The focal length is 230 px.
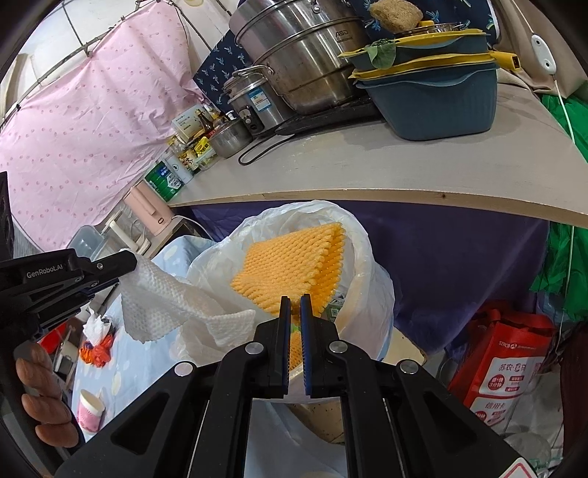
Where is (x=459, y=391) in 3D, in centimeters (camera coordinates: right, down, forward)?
(43.5, 38.3, 39.4)

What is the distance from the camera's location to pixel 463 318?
1.375 ft

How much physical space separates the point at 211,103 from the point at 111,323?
50.56 inches

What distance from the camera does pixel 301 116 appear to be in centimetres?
48.1

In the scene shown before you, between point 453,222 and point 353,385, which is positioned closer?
point 353,385

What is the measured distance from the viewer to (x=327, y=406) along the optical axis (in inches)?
12.75

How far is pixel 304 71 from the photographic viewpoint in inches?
13.65

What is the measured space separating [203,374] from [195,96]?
147.8 cm

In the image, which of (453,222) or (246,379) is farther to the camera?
(453,222)

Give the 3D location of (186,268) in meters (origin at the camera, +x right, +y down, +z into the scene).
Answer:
(-0.226, 0.044, 0.431)

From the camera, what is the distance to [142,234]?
860 mm

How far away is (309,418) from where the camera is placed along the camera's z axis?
1.048 ft

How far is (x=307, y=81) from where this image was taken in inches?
14.35

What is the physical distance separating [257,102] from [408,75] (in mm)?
573

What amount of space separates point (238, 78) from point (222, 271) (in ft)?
2.08

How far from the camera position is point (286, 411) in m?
0.28
